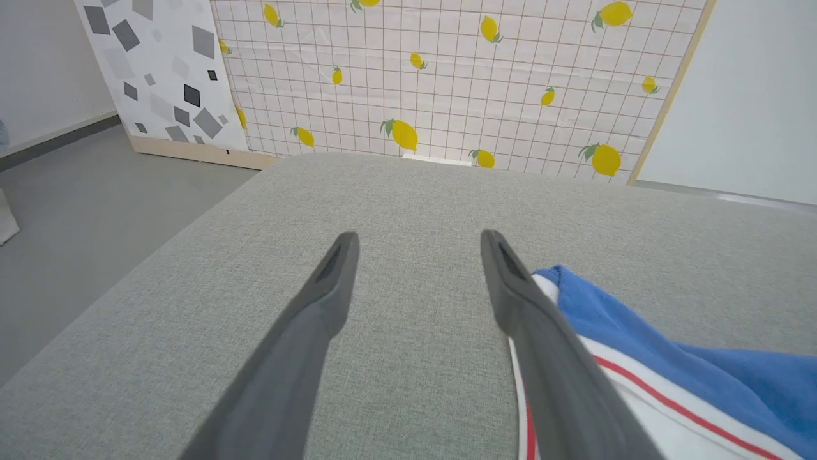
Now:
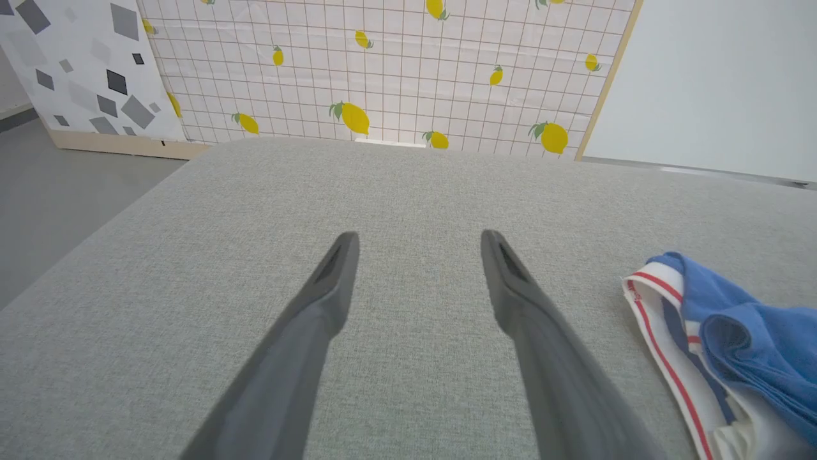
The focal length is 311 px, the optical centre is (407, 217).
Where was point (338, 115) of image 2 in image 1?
[388, 131]
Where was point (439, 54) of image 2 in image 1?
[490, 75]
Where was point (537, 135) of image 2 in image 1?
[588, 157]
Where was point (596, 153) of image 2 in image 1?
[653, 177]
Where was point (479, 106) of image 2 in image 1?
[528, 126]
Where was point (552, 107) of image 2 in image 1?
[605, 129]
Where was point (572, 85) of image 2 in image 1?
[628, 107]
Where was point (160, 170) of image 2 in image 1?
[225, 177]
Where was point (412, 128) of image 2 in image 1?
[459, 145]
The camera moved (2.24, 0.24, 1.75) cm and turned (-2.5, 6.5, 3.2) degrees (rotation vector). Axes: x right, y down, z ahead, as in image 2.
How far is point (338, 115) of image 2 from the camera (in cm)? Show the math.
In image 1: (388, 131)
Lens distortion: small
With the camera's turn undone = (388, 131) rotated by (2.5, -6.5, -3.2) degrees = (346, 117)
Parallax in x = 346 - 338 = 8 px, too small to triangulate
Estimated depth ~ 92.1 cm
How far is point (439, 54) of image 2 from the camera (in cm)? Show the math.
In image 1: (490, 75)
Lens distortion: small
With the camera's turn undone = (490, 75) rotated by (2.5, -6.5, -3.2) degrees = (446, 58)
Parallax in x = 446 - 439 = 7 px, too small to triangulate
Estimated depth ~ 79.8 cm
